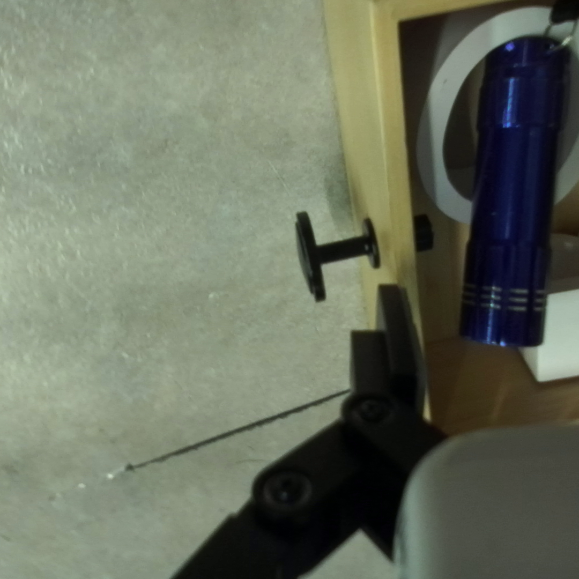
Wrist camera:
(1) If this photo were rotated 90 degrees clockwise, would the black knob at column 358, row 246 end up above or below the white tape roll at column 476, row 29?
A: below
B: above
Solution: B: above
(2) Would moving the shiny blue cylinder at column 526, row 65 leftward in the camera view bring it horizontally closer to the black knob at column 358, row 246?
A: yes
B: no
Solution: A: yes
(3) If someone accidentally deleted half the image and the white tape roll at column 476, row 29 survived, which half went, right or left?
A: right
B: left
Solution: B: left
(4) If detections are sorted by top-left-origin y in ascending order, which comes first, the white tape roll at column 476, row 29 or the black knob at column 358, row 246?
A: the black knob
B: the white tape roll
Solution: B: the white tape roll
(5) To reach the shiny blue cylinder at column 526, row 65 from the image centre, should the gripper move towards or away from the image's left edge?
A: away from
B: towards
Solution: A: away from
